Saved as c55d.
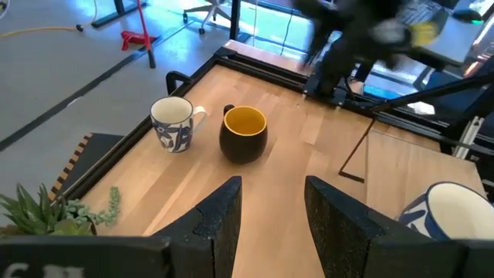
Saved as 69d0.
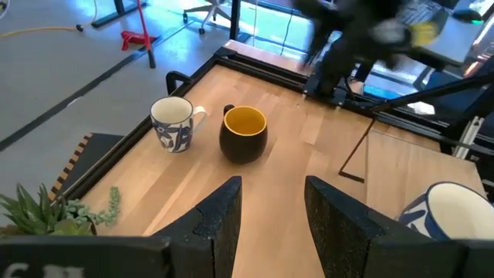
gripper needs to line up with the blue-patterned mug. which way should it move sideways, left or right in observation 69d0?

right

